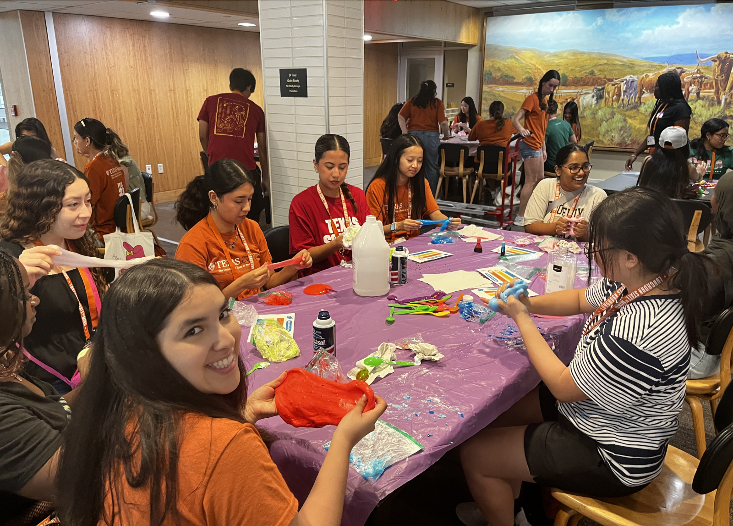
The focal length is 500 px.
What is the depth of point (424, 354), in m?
1.648
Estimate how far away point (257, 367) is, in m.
1.589
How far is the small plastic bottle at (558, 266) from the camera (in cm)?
213.7
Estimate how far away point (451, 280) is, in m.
2.328
